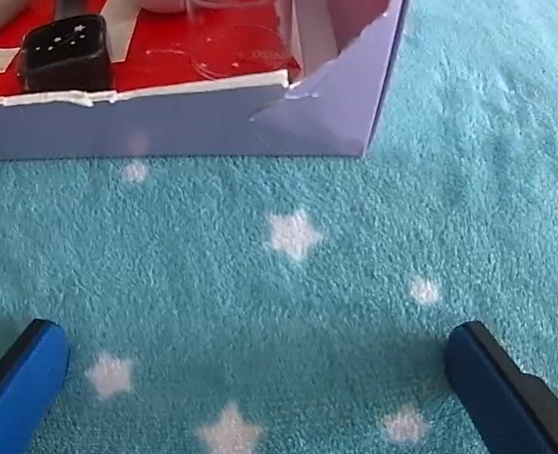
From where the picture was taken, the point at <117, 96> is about 10.1 cm away.
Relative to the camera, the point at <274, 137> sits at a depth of 12.7 cm.
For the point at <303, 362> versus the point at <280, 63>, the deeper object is the point at <280, 63>.
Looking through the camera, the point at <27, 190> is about 13.1 cm away.
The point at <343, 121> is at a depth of 12.3 cm.
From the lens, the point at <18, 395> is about 7.9 cm away.
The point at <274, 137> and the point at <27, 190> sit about 8.2 cm from each other.
